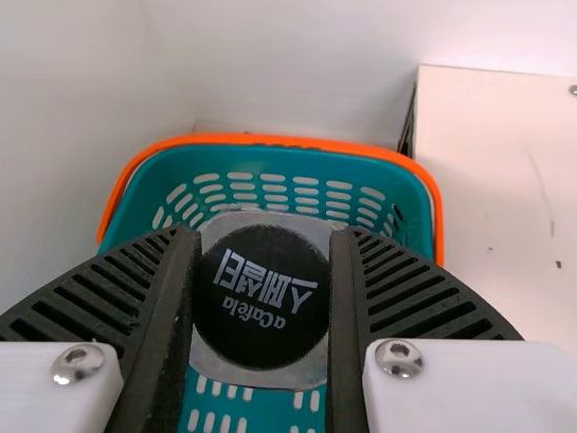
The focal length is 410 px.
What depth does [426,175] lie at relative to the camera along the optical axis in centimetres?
34.3

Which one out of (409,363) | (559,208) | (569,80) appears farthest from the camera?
(569,80)

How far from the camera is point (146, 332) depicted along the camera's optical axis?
0.272 ft

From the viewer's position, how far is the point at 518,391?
0.206 feet

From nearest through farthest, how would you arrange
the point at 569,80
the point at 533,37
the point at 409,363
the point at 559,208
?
1. the point at 409,363
2. the point at 559,208
3. the point at 533,37
4. the point at 569,80

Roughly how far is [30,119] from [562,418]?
16.69 inches

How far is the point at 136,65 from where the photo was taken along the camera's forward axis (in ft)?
1.572

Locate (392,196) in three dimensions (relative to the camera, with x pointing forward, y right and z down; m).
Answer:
(0.382, 0.096, -0.019)

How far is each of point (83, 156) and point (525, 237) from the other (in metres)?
0.445

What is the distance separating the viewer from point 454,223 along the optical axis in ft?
1.255

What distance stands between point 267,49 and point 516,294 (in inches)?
14.63

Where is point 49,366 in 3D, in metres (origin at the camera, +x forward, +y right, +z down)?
(0.067, -0.038, 0.024)

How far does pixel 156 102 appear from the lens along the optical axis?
53.2 cm

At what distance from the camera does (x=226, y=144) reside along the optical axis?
0.395 metres

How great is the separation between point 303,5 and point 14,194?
0.335 metres

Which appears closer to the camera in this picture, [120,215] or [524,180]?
[120,215]

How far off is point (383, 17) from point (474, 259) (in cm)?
26.2

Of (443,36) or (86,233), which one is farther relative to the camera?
(86,233)

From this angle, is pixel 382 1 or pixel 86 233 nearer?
pixel 382 1

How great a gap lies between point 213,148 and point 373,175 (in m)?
0.154

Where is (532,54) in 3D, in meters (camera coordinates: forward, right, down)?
(0.426, 0.261, -0.173)

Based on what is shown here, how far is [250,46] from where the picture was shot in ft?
1.599

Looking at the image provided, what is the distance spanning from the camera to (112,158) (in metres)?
0.474
